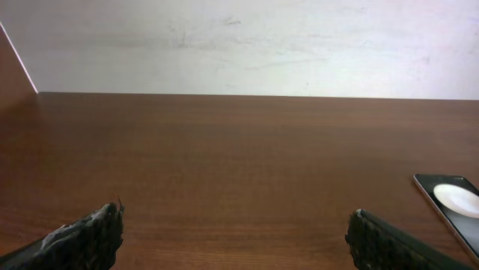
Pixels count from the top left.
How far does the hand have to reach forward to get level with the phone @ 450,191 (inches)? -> Looks like 7.4 in.
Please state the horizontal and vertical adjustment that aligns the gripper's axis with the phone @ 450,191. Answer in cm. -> It's 28.3 cm to the right and 13.8 cm down.
